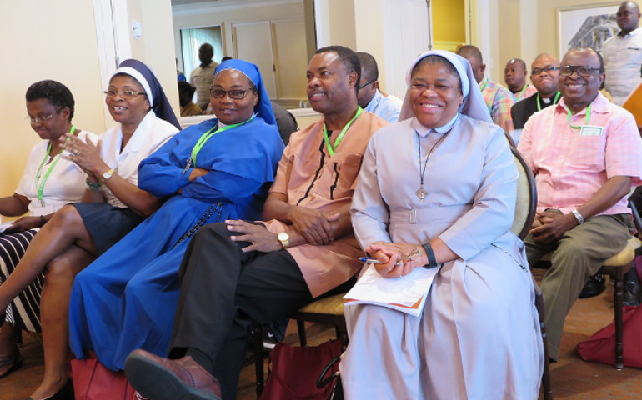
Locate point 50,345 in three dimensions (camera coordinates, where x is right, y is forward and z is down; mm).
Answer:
(-1162, 2971, 625)

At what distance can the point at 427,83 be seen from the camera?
2488 mm

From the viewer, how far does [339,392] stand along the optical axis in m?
2.27

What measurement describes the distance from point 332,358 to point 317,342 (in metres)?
0.98

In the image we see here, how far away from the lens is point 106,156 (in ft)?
11.3

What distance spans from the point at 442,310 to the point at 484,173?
1.72 feet

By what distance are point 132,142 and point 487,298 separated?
1.99m

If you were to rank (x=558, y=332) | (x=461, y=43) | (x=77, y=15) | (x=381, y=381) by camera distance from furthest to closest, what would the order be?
(x=461, y=43) > (x=77, y=15) > (x=558, y=332) > (x=381, y=381)

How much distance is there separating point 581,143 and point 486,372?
4.82 feet

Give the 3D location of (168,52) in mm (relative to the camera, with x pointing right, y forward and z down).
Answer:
(-1307, 5910, -1265)

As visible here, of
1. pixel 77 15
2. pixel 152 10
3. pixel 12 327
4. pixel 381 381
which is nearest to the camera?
pixel 381 381

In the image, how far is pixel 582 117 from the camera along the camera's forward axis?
322cm

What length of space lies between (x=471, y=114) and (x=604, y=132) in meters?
0.89

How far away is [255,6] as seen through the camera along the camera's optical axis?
8.41 meters

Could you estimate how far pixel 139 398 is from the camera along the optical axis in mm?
2455

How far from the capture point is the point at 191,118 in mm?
6641

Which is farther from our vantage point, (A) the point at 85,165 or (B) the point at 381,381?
(A) the point at 85,165

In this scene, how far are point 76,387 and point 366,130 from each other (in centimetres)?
157

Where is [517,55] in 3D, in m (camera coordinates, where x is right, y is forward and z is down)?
(2.91, 10.25, -2.14)

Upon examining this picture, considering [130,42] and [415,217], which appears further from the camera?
[130,42]

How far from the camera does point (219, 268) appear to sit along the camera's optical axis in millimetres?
2471

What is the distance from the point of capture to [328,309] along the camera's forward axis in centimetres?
255

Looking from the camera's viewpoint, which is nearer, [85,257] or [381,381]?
[381,381]
